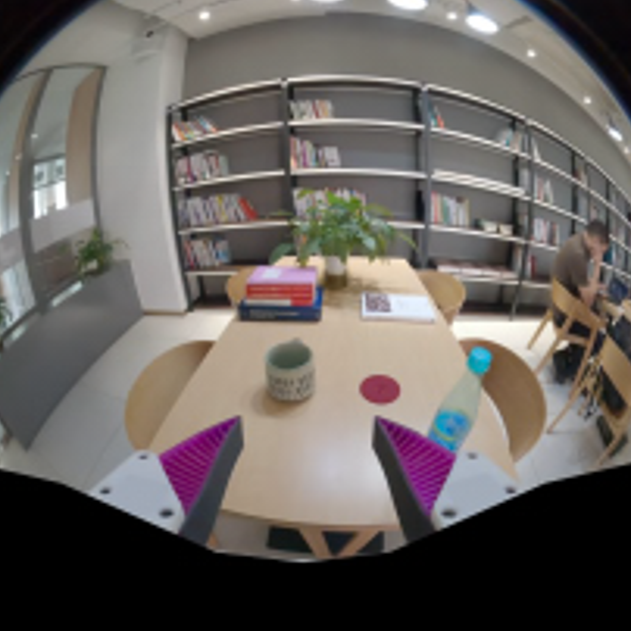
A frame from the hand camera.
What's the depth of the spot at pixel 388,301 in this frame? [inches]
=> 35.3 inches.
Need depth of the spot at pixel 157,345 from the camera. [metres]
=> 2.030 metres.
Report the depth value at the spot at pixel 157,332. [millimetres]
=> 2210 millimetres.
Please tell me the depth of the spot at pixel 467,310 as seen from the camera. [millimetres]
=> 2407 millimetres.
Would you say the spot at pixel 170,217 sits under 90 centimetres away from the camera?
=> No.
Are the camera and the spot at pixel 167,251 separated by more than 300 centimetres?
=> No.
